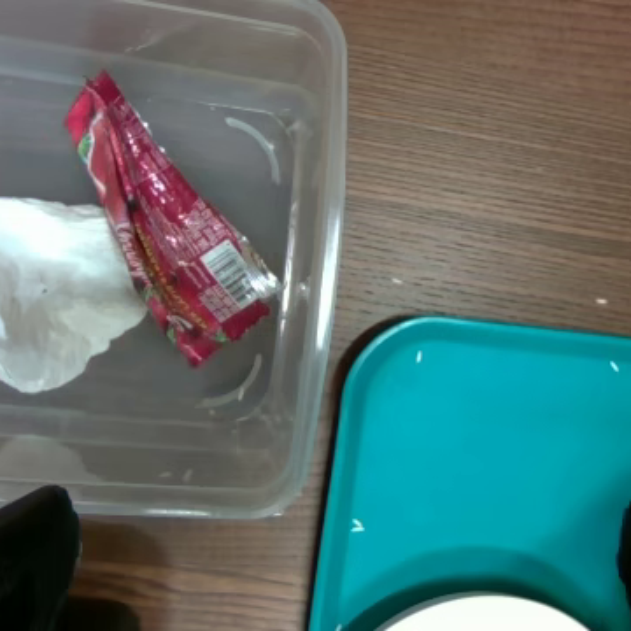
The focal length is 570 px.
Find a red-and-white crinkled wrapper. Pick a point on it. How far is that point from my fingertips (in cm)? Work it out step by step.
Where the fingertips would meet: pixel (345, 518), depth: about 9.5 cm
Red-and-white crinkled wrapper: pixel (205, 283), depth: about 27.9 cm
Ahead = object depth - fingertip depth = 27.9 - 9.5 = 18.4 cm
Right of the fingertips: about -7.0 cm
Down from the fingertips: about -5.0 cm
Distance = sqrt(ahead^2 + right^2 + down^2) = sqrt(18.4^2 + (-7.0)^2 + (-5.0)^2) = 20.3 cm
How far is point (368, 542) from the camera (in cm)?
31.2
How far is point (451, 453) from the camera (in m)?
0.316
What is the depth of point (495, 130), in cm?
31.3
